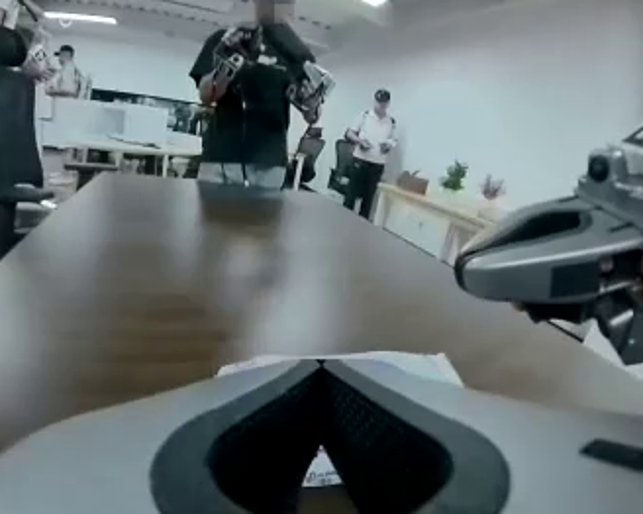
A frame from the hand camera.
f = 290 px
> Which is the far one, point x=310, y=203 or point x=124, y=18? Tell me briefly.
Point x=124, y=18 lies farther out.
> Tell me the distance from the viewpoint to point x=357, y=195. Tell me briefly.
3.54 meters, roughly.
> What margin of depth does point x=579, y=142 have over point x=518, y=279? Tell me briefly.
Approximately 1.53 meters.
